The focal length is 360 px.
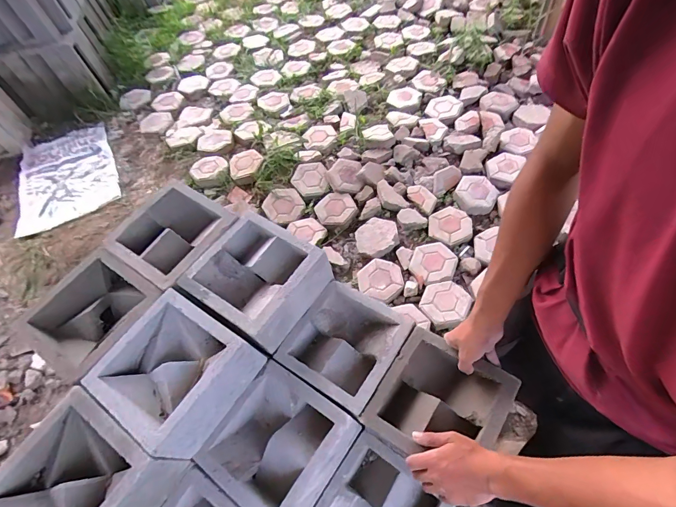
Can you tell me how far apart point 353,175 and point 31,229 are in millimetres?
1704

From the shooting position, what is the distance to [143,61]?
2.460 meters

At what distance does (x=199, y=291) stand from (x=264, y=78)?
7.268 ft

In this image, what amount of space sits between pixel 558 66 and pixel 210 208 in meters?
0.655

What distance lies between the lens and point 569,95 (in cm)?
30.4

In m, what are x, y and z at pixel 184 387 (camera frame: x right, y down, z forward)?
(-0.249, 0.223, 0.598)

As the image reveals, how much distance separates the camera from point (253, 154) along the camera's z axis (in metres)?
1.936

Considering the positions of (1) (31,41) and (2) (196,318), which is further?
(1) (31,41)

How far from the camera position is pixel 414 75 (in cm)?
239.6

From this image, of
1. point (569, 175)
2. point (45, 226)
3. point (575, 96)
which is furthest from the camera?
point (45, 226)

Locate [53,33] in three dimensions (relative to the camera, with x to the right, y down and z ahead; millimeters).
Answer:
(-1436, -1119, 2043)

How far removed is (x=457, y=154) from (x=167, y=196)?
1.560 metres

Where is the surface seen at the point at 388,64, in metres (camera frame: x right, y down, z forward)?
(0.357, -1.278, 2.473)

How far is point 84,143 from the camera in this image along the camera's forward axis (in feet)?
7.447

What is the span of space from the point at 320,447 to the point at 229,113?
211.7 cm

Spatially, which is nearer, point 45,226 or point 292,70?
point 45,226

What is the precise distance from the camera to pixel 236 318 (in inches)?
24.27

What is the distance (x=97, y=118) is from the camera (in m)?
2.346

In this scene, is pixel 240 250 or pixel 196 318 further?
pixel 240 250

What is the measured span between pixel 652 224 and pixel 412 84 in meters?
2.387

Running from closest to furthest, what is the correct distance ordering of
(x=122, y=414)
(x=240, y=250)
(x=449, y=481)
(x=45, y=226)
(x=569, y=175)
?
(x=569, y=175)
(x=449, y=481)
(x=122, y=414)
(x=240, y=250)
(x=45, y=226)

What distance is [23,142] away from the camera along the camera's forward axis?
2.265 meters

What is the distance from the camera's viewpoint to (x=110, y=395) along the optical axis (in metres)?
0.589
